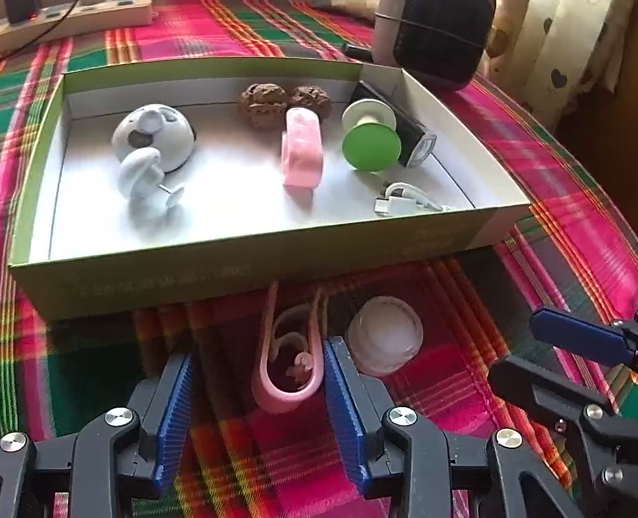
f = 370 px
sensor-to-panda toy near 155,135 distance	6.2 inches
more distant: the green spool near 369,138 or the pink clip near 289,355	the green spool
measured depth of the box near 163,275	4.5 inches
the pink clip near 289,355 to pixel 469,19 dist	13.3 inches
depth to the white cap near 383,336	5.1 inches
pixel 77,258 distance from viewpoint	3.6 inches
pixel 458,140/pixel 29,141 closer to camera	pixel 29,141
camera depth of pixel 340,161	8.3 inches
